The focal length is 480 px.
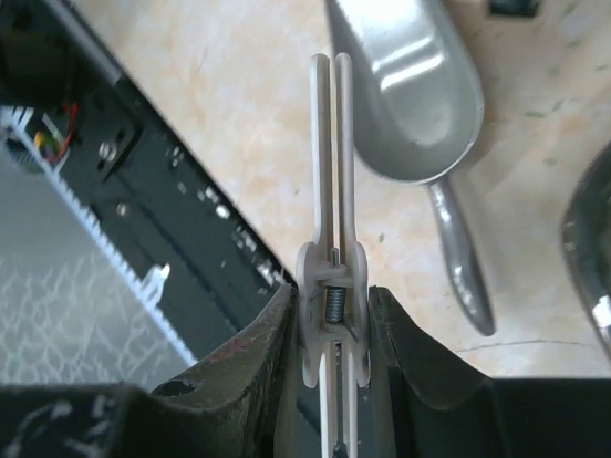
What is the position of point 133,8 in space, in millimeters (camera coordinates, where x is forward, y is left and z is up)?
(398, 137, 178)

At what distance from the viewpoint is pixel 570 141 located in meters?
0.262

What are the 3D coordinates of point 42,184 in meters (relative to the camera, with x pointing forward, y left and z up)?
(0.478, 0.248, 0.043)

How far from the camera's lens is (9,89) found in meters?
0.379

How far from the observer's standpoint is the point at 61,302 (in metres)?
0.489

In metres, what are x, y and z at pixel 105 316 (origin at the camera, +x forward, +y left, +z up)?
(0.463, 0.184, -0.082)

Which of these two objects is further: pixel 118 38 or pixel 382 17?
pixel 118 38

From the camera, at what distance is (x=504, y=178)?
11.14 inches

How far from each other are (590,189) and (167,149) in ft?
1.032

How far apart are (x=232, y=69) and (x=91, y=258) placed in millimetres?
226

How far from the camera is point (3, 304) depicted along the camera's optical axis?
0.534 meters

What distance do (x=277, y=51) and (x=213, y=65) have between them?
57 mm

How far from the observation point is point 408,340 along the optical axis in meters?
0.097

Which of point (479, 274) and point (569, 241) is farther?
point (479, 274)

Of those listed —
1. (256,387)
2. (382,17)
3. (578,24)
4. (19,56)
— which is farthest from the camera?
(19,56)

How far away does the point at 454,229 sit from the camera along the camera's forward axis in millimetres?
269

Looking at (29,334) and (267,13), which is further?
(29,334)

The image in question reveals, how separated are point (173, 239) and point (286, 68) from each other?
0.172 m

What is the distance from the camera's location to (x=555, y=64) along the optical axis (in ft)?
0.852

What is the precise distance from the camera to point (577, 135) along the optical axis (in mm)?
260

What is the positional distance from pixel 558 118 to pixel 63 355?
0.490m

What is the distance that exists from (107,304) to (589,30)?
1.430 feet

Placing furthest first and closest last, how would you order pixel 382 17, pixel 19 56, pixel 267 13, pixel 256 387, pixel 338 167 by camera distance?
pixel 19 56, pixel 267 13, pixel 382 17, pixel 338 167, pixel 256 387
